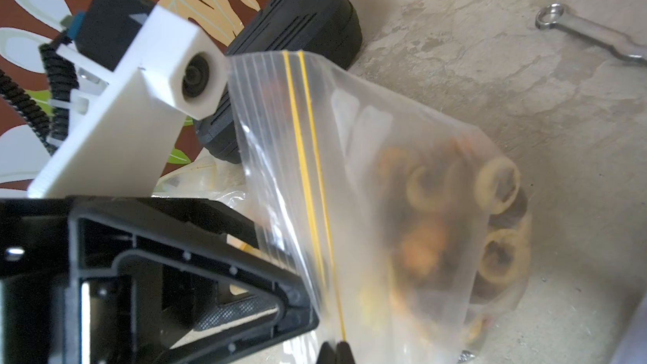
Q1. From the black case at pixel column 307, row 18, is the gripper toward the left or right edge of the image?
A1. Right

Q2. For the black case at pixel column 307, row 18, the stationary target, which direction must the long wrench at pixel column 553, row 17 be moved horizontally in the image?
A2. Left

